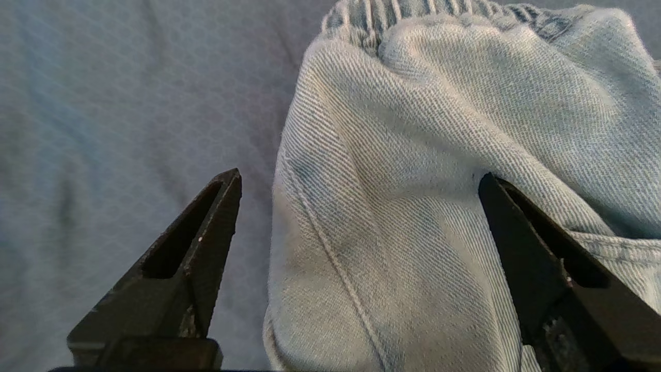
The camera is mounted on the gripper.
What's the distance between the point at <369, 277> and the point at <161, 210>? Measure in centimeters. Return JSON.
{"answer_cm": 10.8}
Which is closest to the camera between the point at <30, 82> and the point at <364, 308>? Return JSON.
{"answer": "point at <364, 308>"}
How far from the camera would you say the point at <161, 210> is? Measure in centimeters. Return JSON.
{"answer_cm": 16.2}
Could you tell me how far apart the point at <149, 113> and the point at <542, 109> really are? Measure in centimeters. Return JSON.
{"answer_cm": 17.8}
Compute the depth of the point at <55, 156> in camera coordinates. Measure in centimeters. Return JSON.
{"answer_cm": 16.0}
